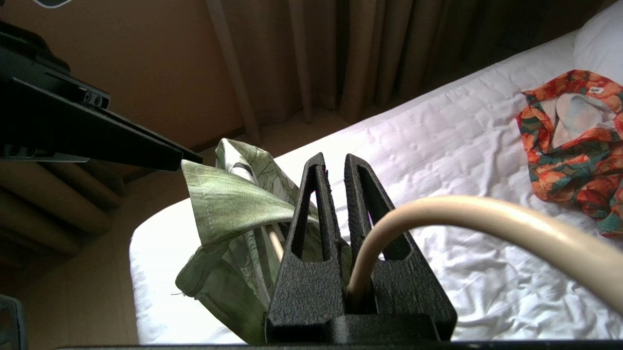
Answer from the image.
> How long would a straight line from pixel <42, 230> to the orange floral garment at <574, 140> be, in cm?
I get 169.5 centimetres.
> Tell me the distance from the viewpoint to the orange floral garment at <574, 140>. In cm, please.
Somewhere near 67.4 centimetres.
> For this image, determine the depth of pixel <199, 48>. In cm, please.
Close to 139.9 centimetres.
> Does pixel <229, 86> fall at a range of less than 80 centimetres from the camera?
no
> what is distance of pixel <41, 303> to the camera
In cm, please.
The depth is 121.5 centimetres.
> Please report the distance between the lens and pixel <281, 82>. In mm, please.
I'd say 1799 millimetres.
